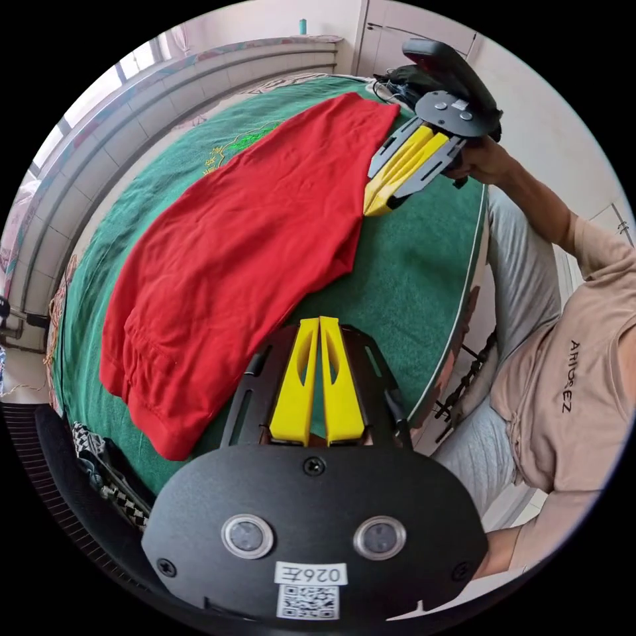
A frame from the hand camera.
If I'm looking through this camera, how far away is the point at (454,346) in centimetres? Digits only. Answer: 22.7
Please tell me whether the point at (292,299) or the point at (459,199) is farther from the camera. Answer: point at (459,199)
Would you say the point at (264,221) is behind the point at (287,388), depth-wise, from the camera's view? (yes/no) Answer: Yes.
